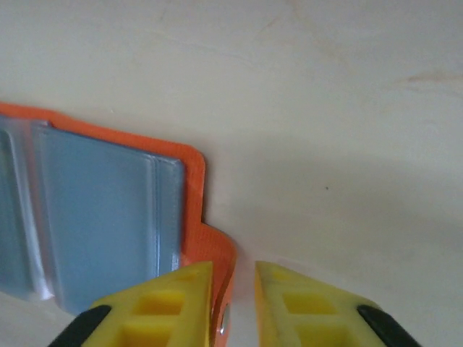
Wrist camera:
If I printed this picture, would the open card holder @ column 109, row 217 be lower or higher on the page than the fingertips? Higher
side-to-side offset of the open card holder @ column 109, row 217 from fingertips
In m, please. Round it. Left: 0.05 m
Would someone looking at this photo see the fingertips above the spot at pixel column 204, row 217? No
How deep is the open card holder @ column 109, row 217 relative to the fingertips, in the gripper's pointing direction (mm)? Roughly 22 mm
